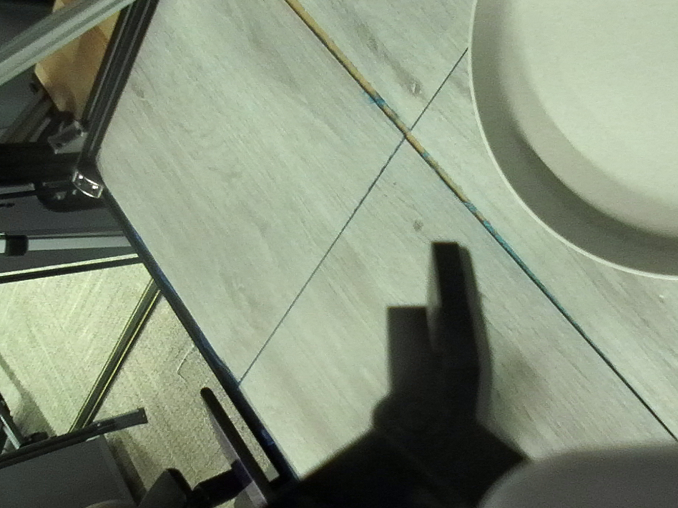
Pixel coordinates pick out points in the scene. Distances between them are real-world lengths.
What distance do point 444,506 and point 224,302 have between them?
0.623 metres

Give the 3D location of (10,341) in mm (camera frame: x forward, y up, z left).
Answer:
(3088, -347, 1286)

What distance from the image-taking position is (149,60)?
0.736 metres

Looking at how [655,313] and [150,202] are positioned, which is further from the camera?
[150,202]

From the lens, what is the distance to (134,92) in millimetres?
760

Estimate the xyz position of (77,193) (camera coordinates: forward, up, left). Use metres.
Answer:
(0.862, 0.066, 0.285)

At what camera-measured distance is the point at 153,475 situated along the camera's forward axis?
2.533 meters

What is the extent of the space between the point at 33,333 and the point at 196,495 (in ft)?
6.248

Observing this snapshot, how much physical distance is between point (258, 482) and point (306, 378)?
11.6 centimetres

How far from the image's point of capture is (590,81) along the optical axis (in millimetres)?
445

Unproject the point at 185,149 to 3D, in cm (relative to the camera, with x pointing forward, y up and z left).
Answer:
(72.0, 9.6, 14.0)

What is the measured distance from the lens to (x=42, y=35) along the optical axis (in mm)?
689

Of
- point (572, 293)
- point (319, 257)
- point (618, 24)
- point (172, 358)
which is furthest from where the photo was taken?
point (172, 358)

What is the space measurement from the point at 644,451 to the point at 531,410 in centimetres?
44.2

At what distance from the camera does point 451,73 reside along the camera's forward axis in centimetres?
51.1

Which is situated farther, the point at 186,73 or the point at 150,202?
the point at 150,202

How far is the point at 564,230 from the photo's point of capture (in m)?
0.450

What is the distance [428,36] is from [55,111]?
483 millimetres

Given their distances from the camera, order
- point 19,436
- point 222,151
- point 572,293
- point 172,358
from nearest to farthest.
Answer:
point 572,293 → point 222,151 → point 172,358 → point 19,436

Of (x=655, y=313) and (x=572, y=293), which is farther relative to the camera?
(x=572, y=293)

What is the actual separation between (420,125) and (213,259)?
0.266 m

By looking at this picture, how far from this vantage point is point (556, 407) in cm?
49.5

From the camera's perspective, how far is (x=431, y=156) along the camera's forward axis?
0.532 metres
